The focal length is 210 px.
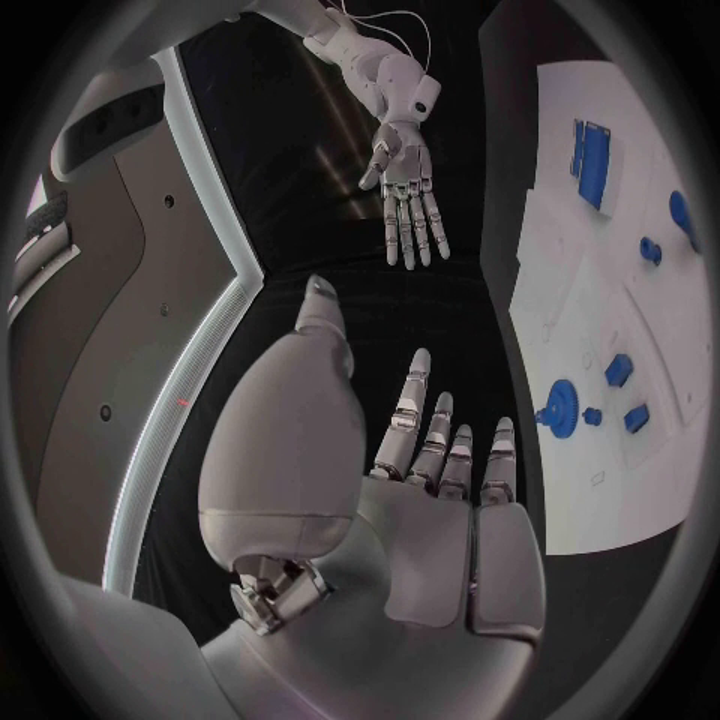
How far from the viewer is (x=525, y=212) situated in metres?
0.233

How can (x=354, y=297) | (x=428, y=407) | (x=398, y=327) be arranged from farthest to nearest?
(x=354, y=297)
(x=398, y=327)
(x=428, y=407)

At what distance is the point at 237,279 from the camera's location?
4.759ft

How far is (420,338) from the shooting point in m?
0.917

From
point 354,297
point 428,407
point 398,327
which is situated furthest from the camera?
point 354,297

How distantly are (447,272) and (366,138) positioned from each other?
74.7 cm

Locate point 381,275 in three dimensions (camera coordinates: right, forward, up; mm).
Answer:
(130, 1239, 443)

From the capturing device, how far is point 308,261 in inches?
60.03

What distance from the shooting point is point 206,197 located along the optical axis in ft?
3.382

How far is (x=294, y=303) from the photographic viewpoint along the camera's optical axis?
1371 millimetres

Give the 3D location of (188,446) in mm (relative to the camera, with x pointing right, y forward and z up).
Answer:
(-1014, 911, -391)

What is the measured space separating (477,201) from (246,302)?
69.78 inches

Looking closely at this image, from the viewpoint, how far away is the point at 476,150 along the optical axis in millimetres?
687

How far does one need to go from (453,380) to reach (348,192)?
1.025m

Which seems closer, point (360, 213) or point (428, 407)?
point (428, 407)

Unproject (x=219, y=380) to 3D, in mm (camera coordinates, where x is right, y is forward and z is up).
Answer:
(-948, 1180, -92)

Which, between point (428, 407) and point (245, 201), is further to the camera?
point (245, 201)

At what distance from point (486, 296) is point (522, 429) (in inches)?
32.37

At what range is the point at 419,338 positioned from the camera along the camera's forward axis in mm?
920

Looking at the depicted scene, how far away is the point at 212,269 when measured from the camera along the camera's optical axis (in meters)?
1.213

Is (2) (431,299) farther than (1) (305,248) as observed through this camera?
No

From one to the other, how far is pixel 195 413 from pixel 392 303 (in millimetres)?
1349

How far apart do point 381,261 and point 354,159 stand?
1.809 feet
